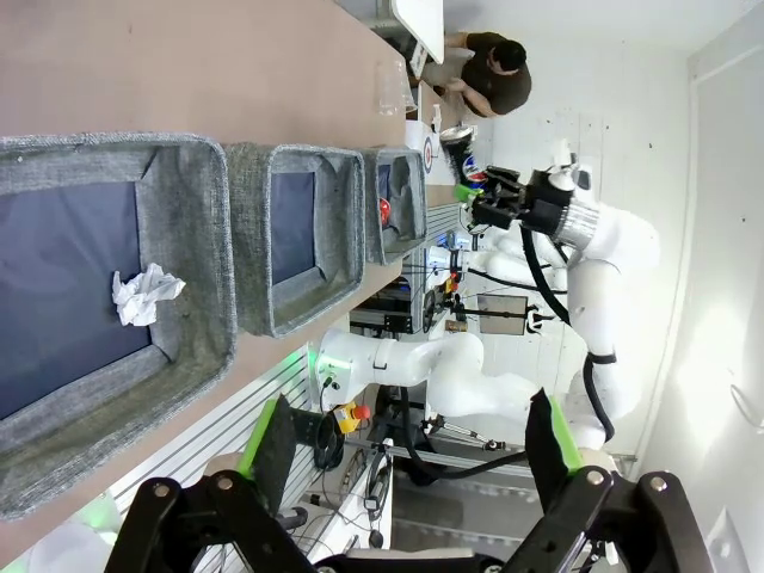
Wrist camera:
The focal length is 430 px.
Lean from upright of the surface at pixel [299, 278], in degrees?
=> 81
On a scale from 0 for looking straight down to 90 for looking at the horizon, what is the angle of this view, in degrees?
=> 71
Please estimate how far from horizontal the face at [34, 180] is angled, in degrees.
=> 14
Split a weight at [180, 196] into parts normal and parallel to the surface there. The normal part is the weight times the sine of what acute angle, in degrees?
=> 0
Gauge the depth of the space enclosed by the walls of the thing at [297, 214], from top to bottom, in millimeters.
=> 78
